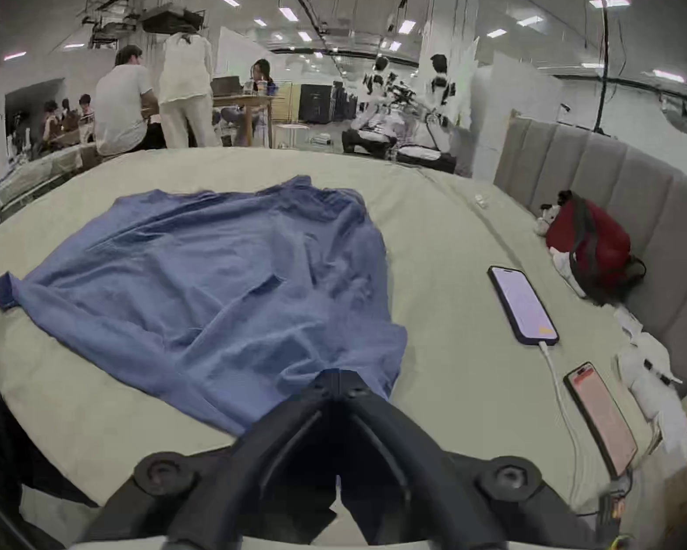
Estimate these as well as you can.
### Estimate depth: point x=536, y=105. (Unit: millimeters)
1849

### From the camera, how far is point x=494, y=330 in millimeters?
272

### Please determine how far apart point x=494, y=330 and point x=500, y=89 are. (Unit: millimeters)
3135

